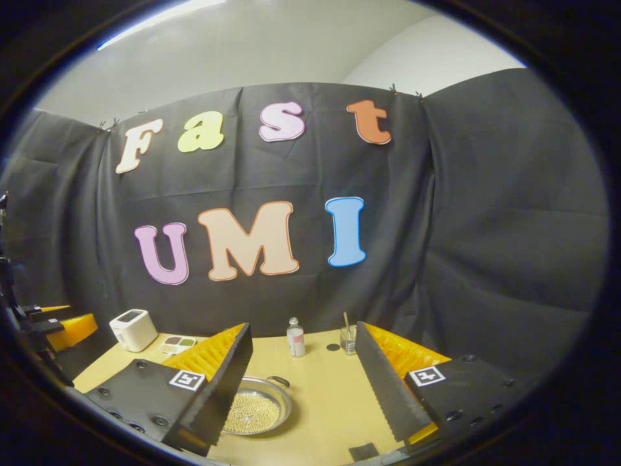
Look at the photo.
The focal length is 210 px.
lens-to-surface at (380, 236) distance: 35.0 inches
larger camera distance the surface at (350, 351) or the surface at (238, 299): The surface at (238, 299)
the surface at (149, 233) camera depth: 28.1 inches
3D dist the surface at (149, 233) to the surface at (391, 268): 43.8 inches
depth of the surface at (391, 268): 35.4 inches
